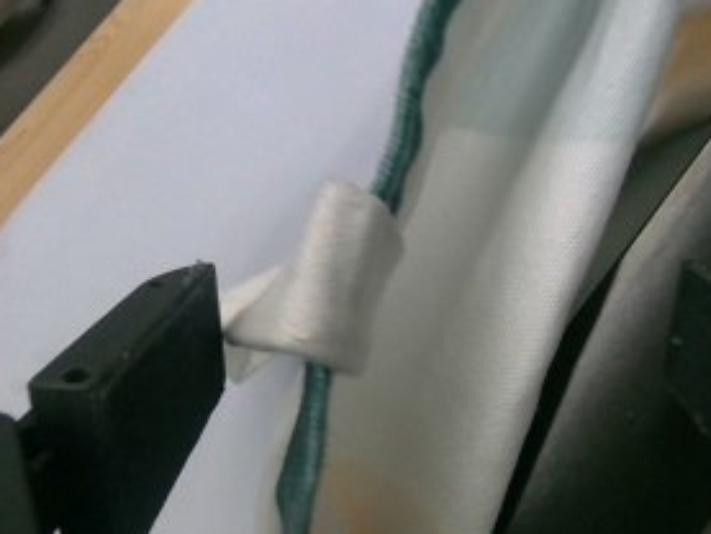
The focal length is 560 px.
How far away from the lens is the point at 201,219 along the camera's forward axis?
26.9cm

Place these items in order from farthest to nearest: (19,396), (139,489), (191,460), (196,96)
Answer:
(196,96)
(19,396)
(191,460)
(139,489)

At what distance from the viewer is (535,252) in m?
0.116

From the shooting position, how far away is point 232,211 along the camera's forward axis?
0.865ft

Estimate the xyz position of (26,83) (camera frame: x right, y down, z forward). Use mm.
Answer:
(-825, -463, 1437)

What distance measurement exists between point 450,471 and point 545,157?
2.79 inches

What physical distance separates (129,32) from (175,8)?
3.6 centimetres

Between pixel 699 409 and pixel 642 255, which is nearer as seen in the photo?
pixel 699 409

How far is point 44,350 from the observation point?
0.273 meters

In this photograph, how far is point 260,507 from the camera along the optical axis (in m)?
0.207

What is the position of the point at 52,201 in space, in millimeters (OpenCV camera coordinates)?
(-164, -36, 312)

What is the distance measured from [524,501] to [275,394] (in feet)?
0.389

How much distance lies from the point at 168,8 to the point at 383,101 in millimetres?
204

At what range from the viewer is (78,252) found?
0.290 meters

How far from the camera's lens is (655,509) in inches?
4.62

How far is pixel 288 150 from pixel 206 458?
13.9cm

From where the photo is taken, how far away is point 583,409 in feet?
0.422

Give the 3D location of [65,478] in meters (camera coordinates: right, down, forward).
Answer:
(-0.034, 0.025, 0.068)

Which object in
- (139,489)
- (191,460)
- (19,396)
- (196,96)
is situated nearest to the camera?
(139,489)

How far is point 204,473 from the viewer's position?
22.0cm

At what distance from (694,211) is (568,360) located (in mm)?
50

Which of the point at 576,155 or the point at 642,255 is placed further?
the point at 642,255
